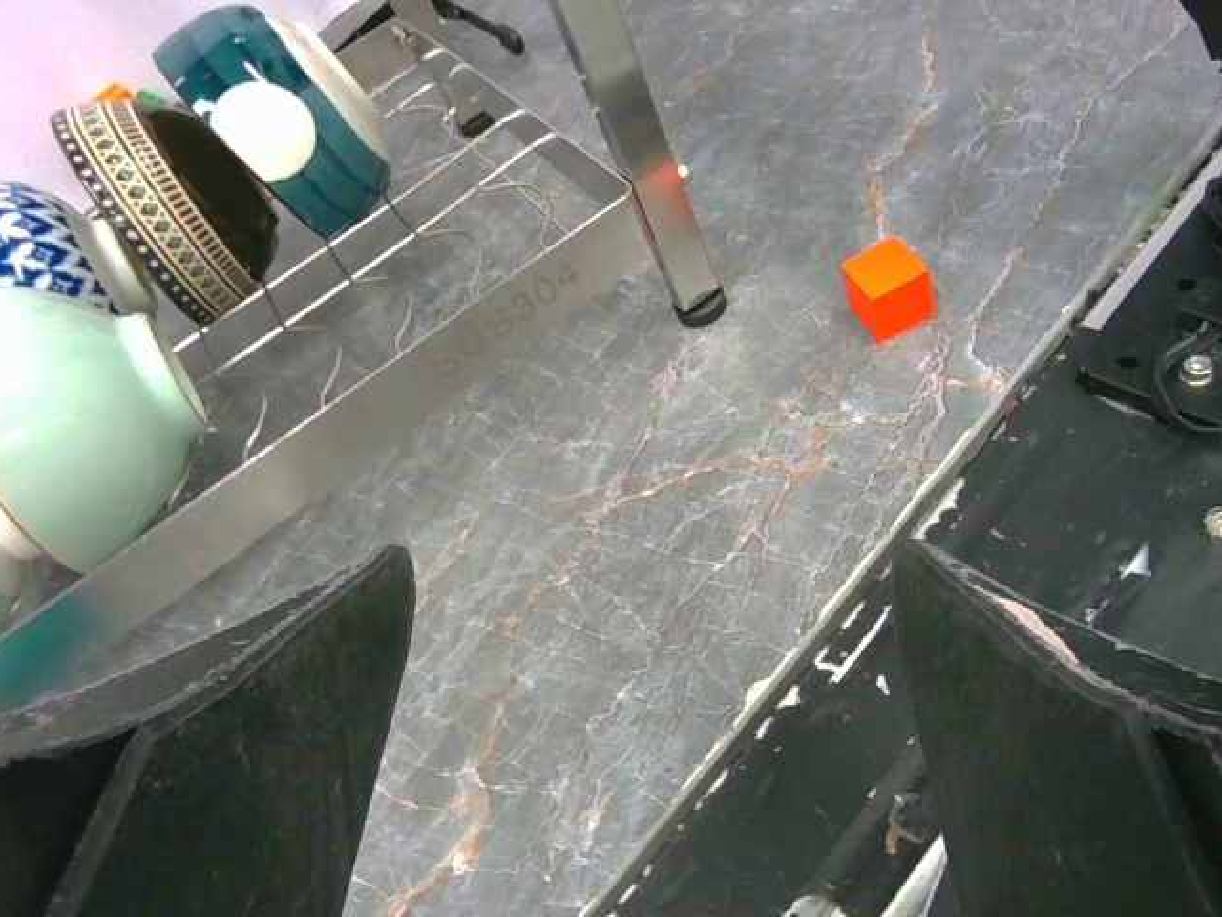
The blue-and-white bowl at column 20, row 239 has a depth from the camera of 0.356 metres.
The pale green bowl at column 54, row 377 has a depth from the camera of 0.285 metres.
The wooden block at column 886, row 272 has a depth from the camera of 0.312 metres.
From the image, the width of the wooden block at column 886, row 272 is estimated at 0.032 metres.
